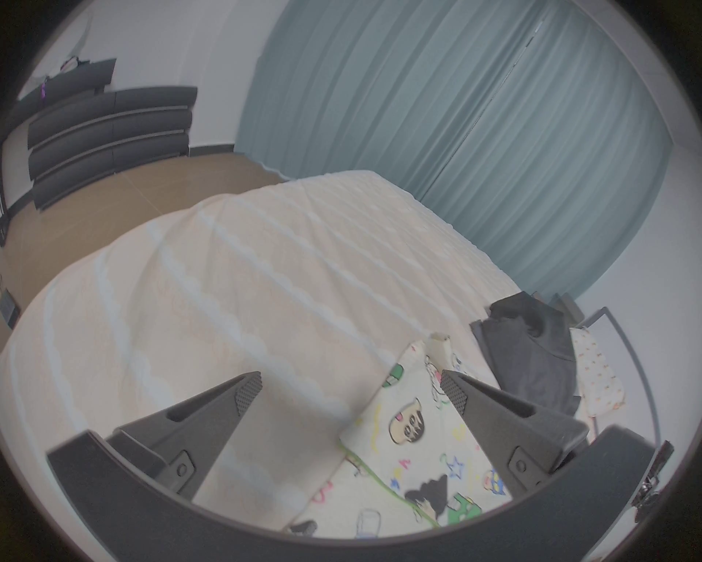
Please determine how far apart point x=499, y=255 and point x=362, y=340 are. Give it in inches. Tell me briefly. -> The distance separating point x=499, y=255 and point x=362, y=340 is roughly 58.0 in.
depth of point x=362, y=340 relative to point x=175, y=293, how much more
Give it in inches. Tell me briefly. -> Seen from the camera, point x=362, y=340 lies further off than point x=175, y=293 by about 2.4 in.
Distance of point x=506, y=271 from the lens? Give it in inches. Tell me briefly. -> From the viewpoint of this photo, point x=506, y=271 is 47.1 in away.
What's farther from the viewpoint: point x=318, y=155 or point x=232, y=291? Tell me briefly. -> Checking point x=318, y=155 against point x=232, y=291, the farther from the camera turns out to be point x=318, y=155.
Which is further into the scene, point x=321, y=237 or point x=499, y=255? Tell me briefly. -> Between point x=321, y=237 and point x=499, y=255, the one lying at greater depth is point x=499, y=255.
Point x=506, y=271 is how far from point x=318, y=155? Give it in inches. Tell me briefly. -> Going straight from point x=318, y=155 to point x=506, y=271 covers 65.3 in.
